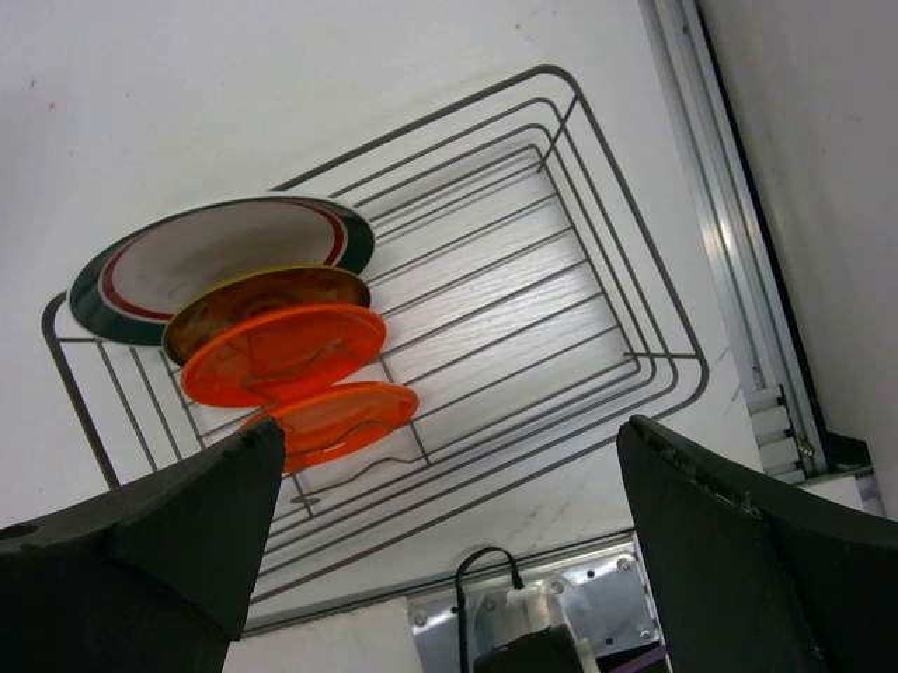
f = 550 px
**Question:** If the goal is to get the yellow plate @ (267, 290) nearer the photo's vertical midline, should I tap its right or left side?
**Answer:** left

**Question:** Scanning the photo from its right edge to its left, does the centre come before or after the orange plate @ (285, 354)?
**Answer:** before

